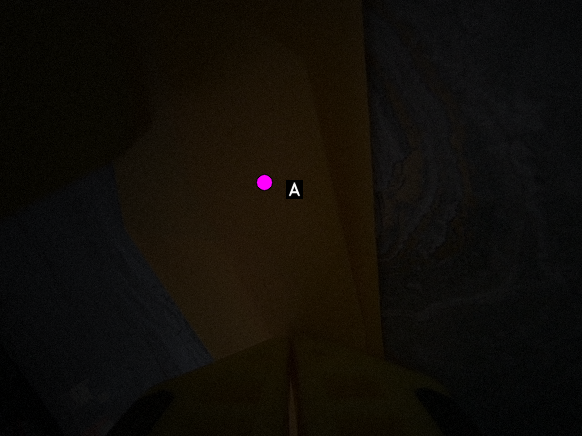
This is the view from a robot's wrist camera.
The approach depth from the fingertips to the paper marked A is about 0.7 cm.
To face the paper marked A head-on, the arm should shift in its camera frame up.
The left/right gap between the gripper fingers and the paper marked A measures 0.7 cm to the left.
